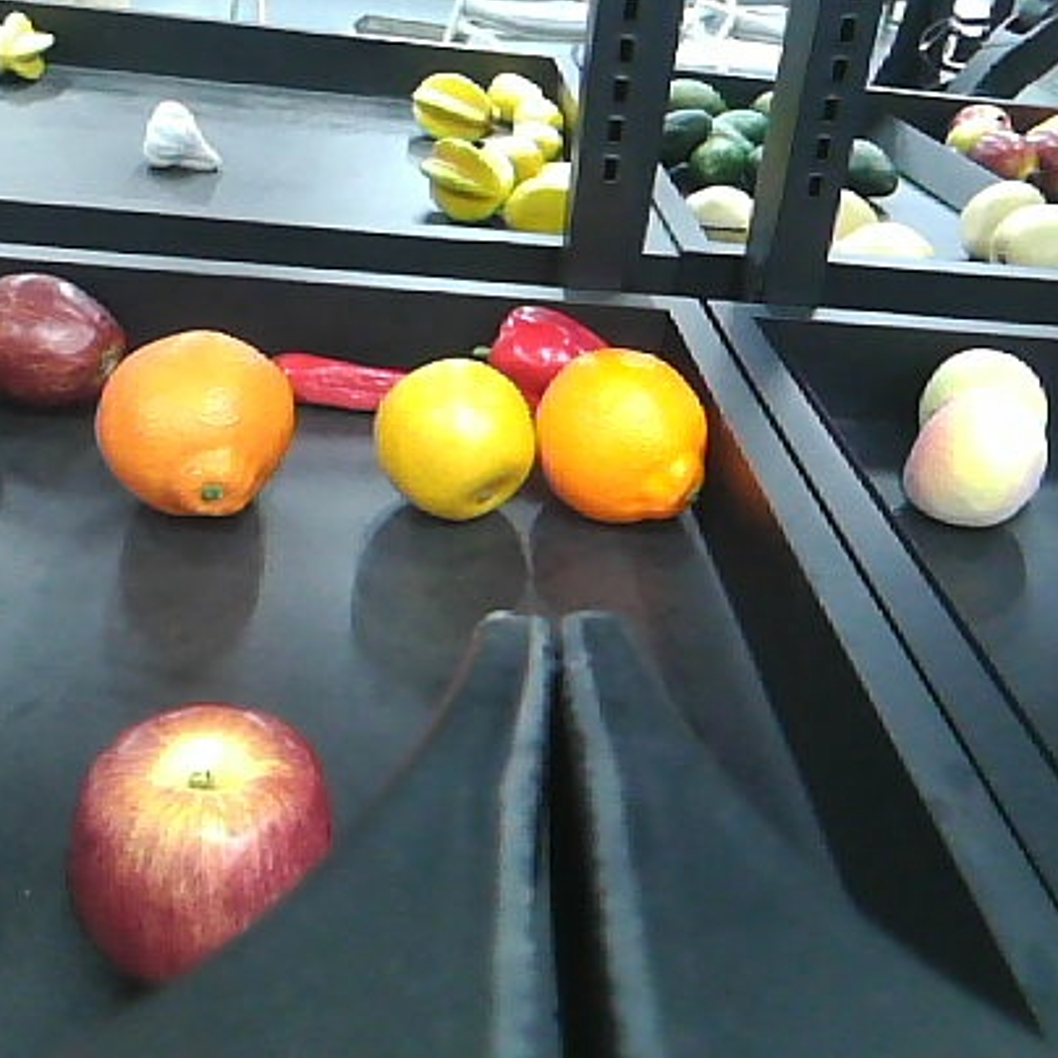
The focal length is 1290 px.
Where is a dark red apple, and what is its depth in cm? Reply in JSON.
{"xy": [48, 344], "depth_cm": 71.6}
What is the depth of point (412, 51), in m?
1.565
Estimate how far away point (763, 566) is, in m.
0.606
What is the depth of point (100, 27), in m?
1.513
